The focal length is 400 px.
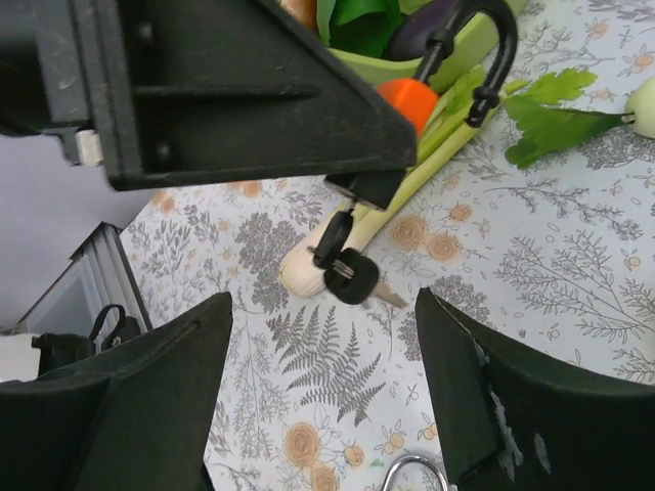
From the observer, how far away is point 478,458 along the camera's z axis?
0.090 m

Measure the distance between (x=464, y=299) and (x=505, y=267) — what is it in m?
0.046

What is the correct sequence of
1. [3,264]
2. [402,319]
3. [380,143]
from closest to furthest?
[380,143], [402,319], [3,264]

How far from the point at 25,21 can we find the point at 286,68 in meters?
0.072

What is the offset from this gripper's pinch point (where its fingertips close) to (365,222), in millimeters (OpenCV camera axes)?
(40, -47, 259)

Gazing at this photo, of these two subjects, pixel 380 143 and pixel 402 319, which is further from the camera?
pixel 402 319

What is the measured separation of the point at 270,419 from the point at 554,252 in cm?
31.9

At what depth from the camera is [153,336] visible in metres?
0.100

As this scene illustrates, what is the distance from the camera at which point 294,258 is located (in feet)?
1.388

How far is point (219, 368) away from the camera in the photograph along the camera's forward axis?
0.441 ft

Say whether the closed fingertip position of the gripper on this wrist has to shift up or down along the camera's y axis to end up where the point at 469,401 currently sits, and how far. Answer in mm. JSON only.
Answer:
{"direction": "down", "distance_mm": 17}

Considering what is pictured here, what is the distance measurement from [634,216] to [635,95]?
3.83 inches

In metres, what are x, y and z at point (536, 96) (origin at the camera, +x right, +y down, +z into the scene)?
(0.207, -0.152, 0.395)

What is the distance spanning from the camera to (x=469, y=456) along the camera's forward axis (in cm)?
9.6

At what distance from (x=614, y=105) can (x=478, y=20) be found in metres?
0.145

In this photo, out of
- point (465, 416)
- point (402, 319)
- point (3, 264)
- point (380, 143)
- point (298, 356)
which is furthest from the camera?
point (3, 264)

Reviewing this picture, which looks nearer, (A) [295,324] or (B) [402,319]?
(B) [402,319]

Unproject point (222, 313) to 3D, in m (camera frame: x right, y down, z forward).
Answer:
(-0.036, 0.022, 0.138)

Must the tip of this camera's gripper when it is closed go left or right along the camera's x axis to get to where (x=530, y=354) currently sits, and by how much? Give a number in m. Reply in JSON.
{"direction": "right", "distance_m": 0.047}

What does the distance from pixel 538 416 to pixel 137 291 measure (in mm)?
624

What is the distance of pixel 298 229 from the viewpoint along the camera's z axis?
488mm

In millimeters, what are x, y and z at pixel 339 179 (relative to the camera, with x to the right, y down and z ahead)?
(4, -23, 133)

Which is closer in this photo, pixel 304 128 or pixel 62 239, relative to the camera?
pixel 304 128

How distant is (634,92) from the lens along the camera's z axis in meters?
0.325

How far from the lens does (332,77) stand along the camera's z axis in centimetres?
11.5

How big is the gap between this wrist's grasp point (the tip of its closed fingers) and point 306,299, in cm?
30.2

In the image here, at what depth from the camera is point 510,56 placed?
144mm
